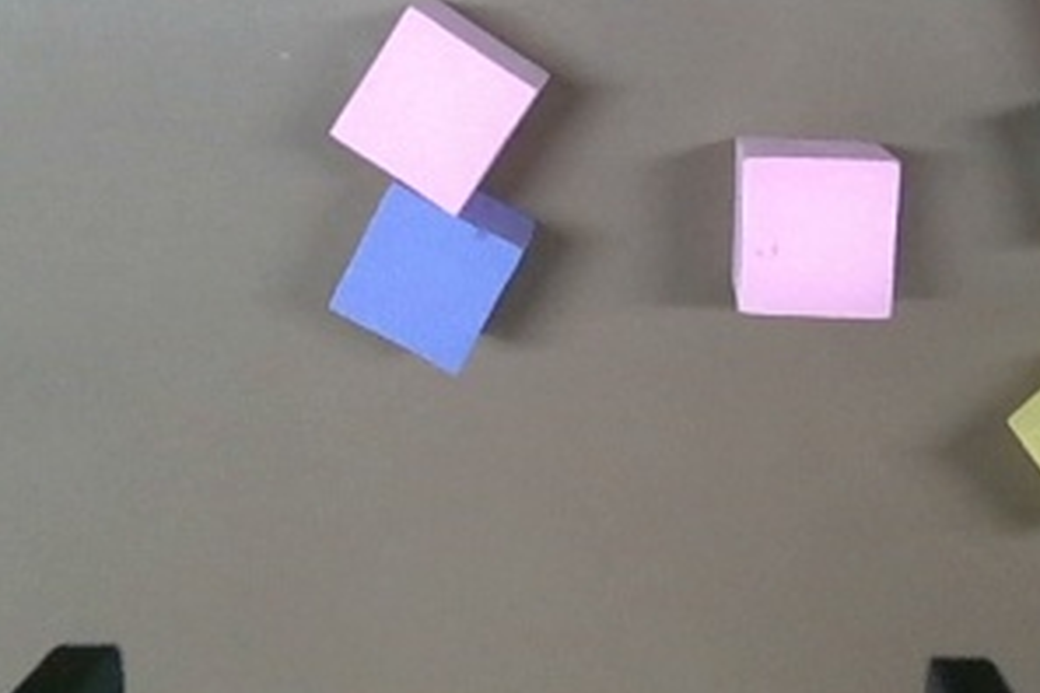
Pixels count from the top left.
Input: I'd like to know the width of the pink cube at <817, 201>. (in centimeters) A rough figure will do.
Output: 6 cm
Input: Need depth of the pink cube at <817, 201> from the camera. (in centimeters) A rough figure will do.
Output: 53 cm
